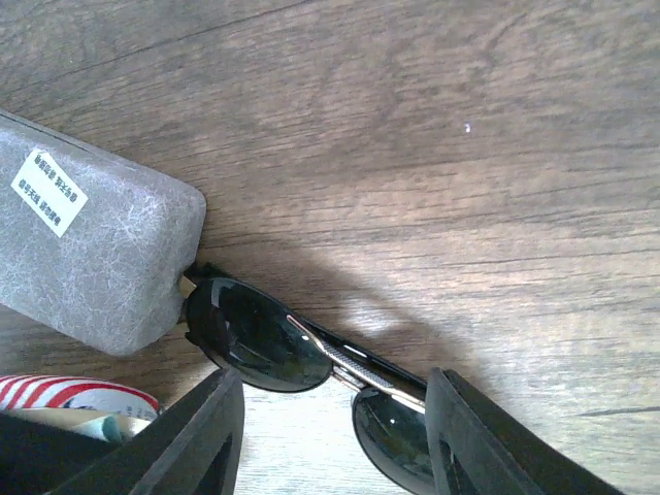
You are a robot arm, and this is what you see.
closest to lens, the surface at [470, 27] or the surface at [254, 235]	The surface at [470, 27]
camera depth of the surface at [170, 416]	2.8 inches
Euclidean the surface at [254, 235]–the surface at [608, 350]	5.3 inches
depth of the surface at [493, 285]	5.6 inches
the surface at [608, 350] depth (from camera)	5.4 inches
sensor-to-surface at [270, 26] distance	5.6 inches
